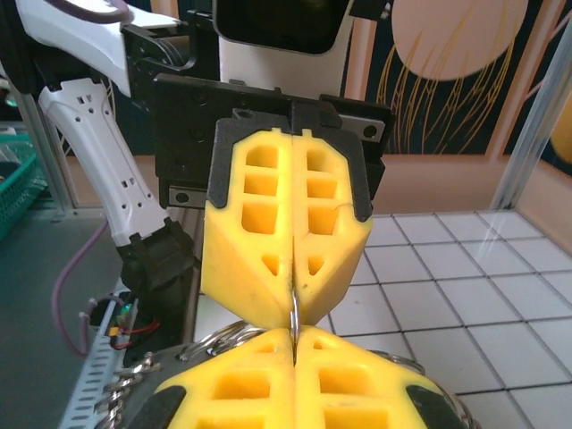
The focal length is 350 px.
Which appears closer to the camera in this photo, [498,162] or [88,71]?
[88,71]

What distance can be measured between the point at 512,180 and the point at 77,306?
93.8cm

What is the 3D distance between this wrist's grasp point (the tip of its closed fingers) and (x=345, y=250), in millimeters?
30

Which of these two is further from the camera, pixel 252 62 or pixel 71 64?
pixel 71 64

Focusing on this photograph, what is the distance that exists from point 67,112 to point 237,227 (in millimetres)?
388

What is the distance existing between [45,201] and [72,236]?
167 millimetres

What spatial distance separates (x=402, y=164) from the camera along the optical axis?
2.613ft

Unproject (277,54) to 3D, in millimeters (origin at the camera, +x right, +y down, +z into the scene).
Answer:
(-3, -65, 140)

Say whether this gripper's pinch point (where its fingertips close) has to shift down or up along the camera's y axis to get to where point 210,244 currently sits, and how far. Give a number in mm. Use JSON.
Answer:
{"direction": "up", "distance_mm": 27}

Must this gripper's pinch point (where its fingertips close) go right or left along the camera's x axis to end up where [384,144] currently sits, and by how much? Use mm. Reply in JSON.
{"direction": "right", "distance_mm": 44}

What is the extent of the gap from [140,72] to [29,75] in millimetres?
214

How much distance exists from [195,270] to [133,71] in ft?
1.273

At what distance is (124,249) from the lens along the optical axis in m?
0.429

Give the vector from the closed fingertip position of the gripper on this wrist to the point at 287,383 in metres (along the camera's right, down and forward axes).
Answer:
(-0.002, -0.004, -0.029)

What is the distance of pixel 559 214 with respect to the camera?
0.746m

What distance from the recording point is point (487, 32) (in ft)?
2.182

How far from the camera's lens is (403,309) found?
553 mm

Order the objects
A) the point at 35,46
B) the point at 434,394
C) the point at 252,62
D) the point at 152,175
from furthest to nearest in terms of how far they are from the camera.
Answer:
the point at 152,175
the point at 35,46
the point at 252,62
the point at 434,394

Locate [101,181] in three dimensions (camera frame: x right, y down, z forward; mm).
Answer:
(-216, -43, 412)

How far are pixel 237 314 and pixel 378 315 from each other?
479 millimetres

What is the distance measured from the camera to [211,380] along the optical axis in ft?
0.220

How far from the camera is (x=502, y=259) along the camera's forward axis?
2.181ft

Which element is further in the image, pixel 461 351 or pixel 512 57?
pixel 512 57

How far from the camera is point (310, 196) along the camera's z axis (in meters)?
0.116

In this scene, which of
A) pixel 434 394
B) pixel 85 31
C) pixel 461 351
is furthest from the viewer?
pixel 461 351

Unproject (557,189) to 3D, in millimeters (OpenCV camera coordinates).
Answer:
(582, -61, 749)

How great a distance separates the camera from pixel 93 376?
43.8cm
